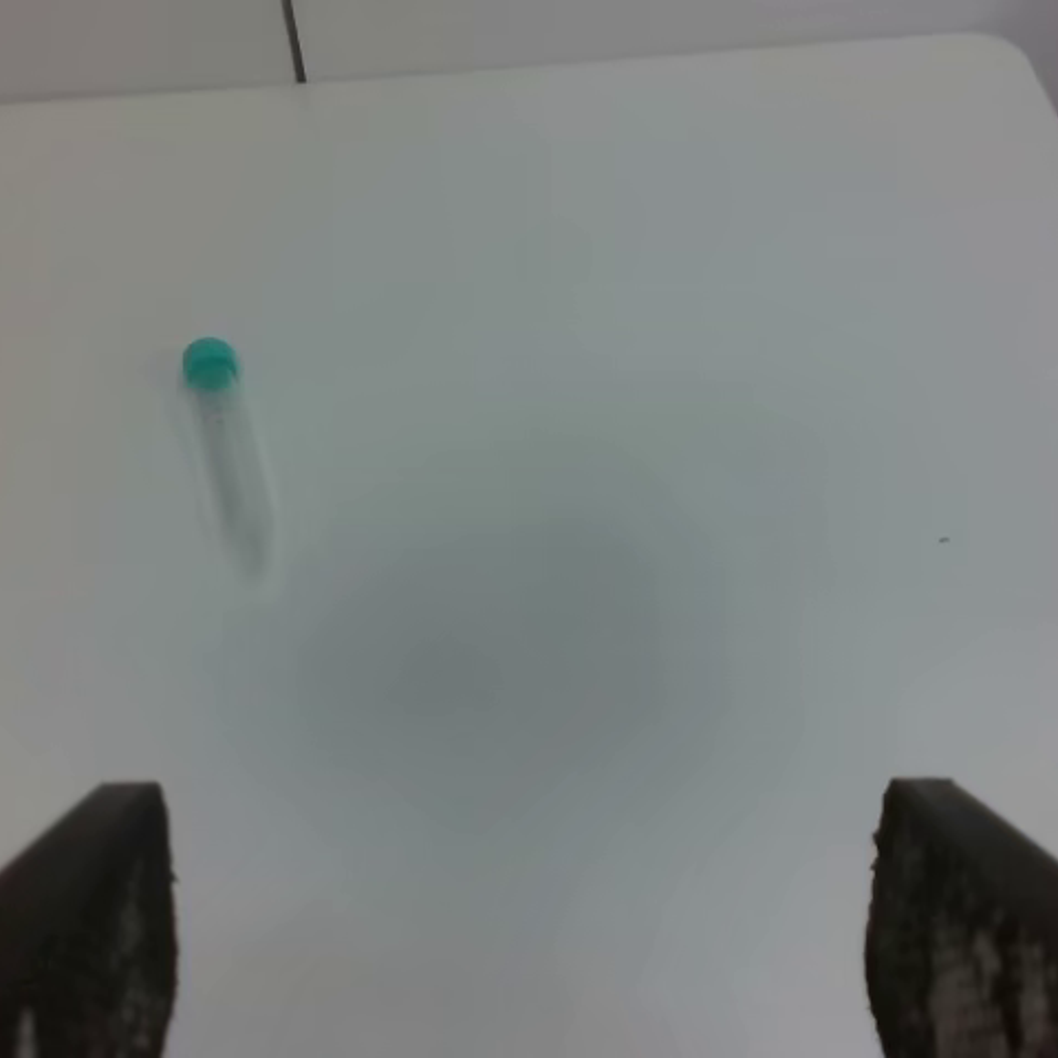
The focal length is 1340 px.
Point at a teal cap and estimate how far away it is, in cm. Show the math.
Pixel: (212, 364)
Opposite edges: (184, 364), (239, 364)
Apparent size = 239 - 184 = 55 px
Real size: about 2.2 cm
Distance = focal length * real size / apparent size = 1340 * 2.2 / 55 = 53.6 cm
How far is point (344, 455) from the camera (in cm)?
51.5
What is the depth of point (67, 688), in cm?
44.8
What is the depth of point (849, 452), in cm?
50.6
